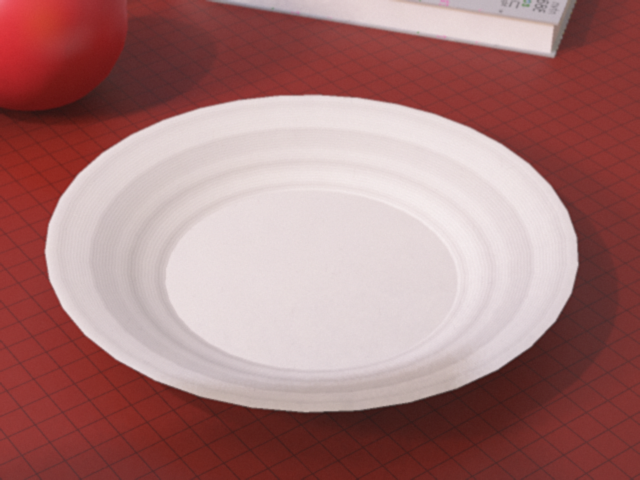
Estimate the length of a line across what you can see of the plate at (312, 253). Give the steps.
Real span ≈ 16.8 cm
Edge pixels: (47, 260), (576, 247)
Apparent span = √((576 − 47)² + (260 − 247)²) = 529 px
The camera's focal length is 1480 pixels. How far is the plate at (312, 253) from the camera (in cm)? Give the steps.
Distance = focal length × real span / apparent span = 1480 × 16.8 / 529 = 47.0 cm
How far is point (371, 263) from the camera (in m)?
0.49
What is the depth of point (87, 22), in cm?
54.0
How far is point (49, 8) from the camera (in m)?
0.53
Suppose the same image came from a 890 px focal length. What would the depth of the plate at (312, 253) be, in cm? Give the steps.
Distance = focal length × real span / apparent span = 890 × 16.8 / 529 = 28.3 cm
